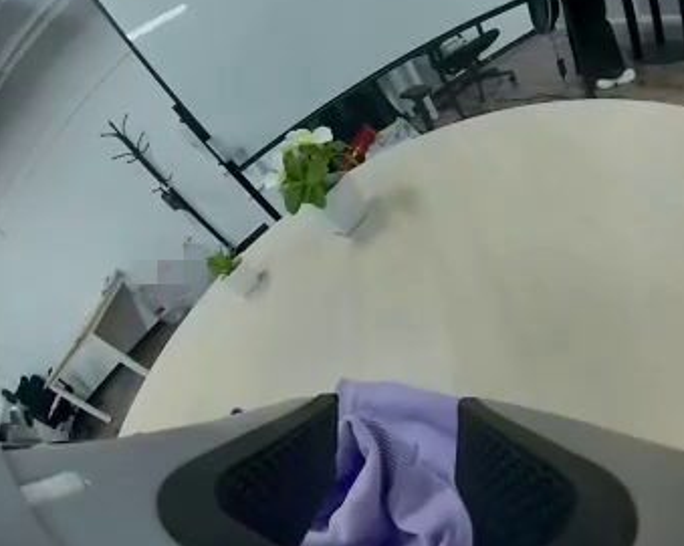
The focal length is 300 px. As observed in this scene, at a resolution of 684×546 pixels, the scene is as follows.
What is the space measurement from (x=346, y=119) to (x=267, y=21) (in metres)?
0.70

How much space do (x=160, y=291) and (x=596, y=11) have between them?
13.949ft

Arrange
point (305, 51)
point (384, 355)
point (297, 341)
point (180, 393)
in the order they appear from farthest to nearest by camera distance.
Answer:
point (305, 51) > point (180, 393) > point (297, 341) > point (384, 355)

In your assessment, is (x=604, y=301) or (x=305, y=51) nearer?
(x=604, y=301)

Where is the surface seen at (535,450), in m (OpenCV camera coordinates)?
(0.047, 0.047, 0.062)

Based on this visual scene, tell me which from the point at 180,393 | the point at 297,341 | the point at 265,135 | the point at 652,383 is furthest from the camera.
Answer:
the point at 265,135

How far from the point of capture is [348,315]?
31.4 centimetres

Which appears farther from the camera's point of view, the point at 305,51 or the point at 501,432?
the point at 305,51

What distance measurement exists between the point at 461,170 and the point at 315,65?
690 mm

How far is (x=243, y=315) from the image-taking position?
47.2 cm

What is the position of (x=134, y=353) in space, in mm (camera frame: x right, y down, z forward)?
(-2548, 989, 3463)

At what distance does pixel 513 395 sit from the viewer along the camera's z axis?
0.16m

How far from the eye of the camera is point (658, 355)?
0.11 metres

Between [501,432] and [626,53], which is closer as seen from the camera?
[501,432]

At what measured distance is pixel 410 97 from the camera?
3.640ft

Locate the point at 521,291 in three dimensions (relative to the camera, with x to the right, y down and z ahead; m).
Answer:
(0.132, 0.015, 0.201)

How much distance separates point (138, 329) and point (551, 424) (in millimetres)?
4044

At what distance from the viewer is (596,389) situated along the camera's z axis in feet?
0.42

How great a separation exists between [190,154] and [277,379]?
110.52 inches

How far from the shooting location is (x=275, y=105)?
89.8cm

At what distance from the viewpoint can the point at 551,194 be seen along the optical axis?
23.5 cm

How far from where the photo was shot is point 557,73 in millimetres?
1746

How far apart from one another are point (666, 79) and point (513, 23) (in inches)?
85.00
